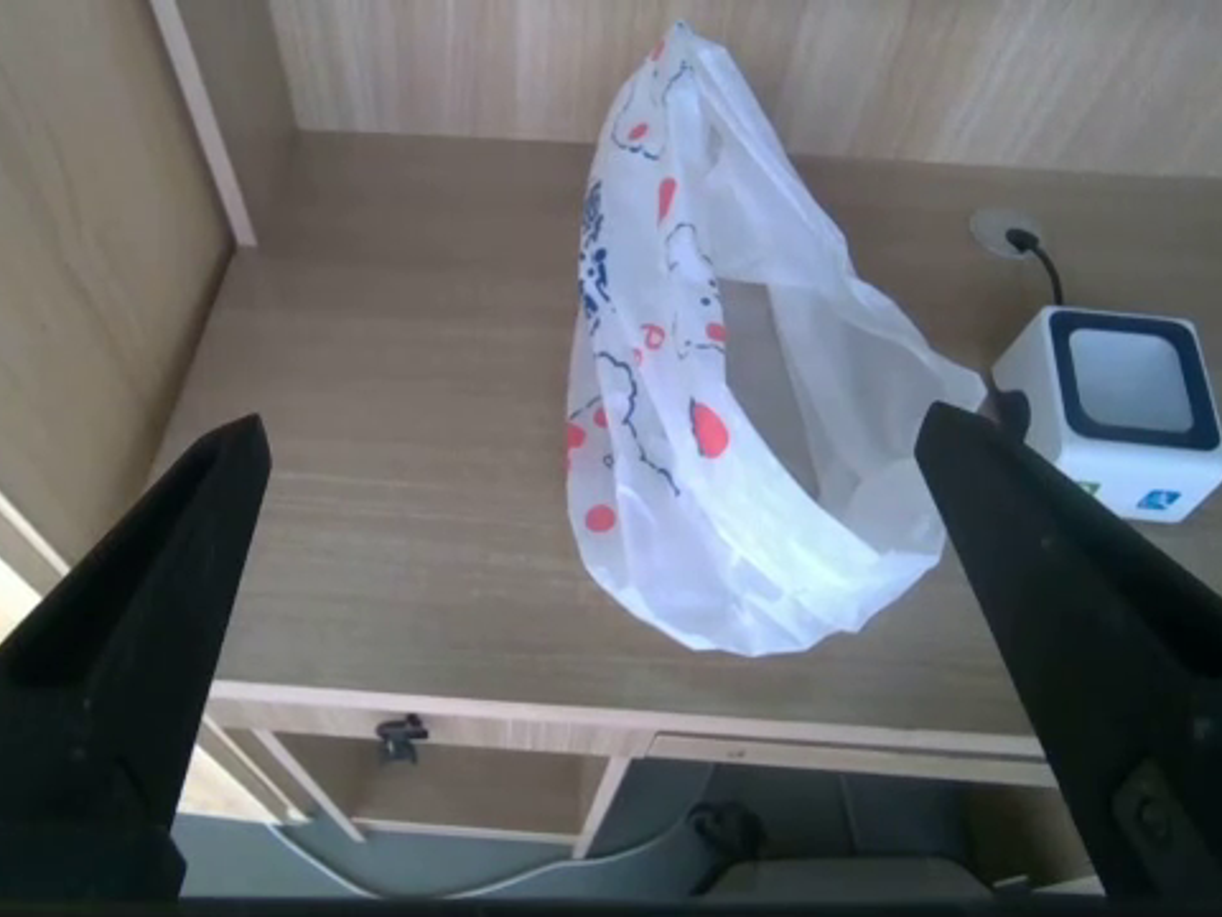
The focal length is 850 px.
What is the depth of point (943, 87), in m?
0.612
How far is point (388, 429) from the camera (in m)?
0.524
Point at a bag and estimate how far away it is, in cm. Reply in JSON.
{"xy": [719, 459], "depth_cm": 38.9}
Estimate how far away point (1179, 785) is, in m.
0.077
